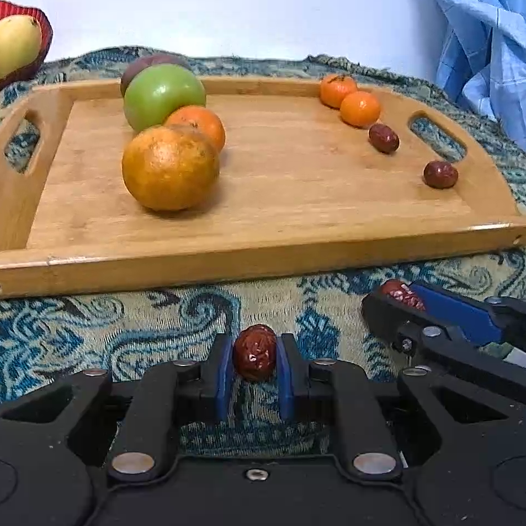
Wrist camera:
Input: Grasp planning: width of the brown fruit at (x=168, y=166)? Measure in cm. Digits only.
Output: 5.1
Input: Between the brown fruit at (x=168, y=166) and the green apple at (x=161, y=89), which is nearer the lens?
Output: brown fruit
